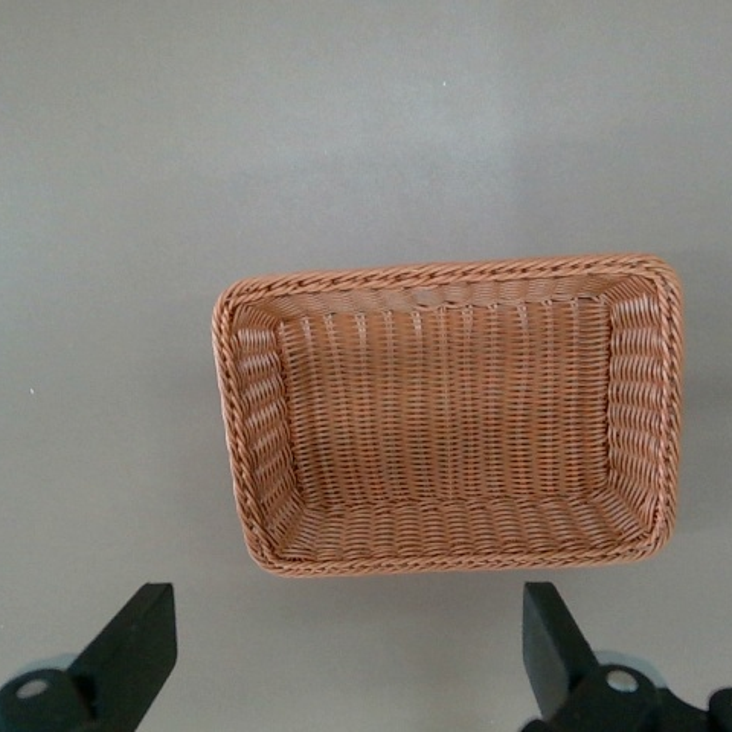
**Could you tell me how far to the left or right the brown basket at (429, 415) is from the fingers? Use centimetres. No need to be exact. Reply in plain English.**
Maybe 4 cm to the right.

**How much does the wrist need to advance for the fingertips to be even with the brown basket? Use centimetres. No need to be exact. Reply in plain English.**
33 cm.

